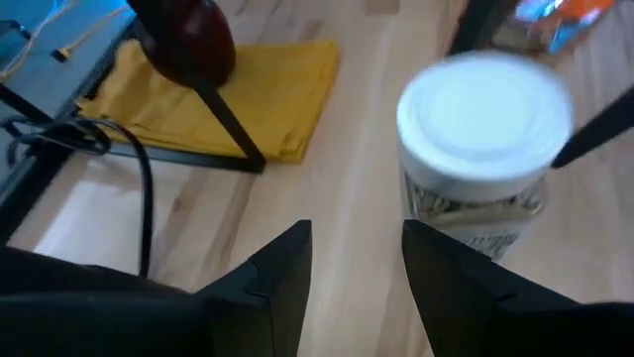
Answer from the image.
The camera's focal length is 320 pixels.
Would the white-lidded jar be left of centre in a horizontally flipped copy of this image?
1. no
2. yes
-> 2. yes
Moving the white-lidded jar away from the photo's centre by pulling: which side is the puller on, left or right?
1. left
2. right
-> 2. right
